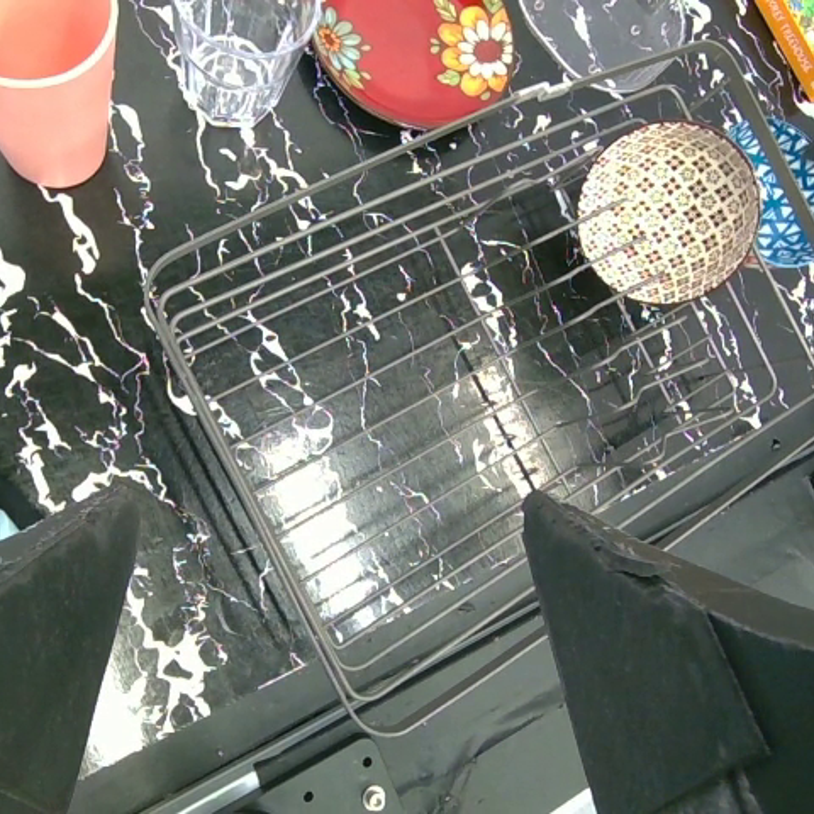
the red plate at x=424, y=63 distance from lens: 18.8 in
the beige bowl at x=680, y=229 distance to camera: 16.5 in
end effector lateral offset to the red plate at x=424, y=63: Right: 2.3 in
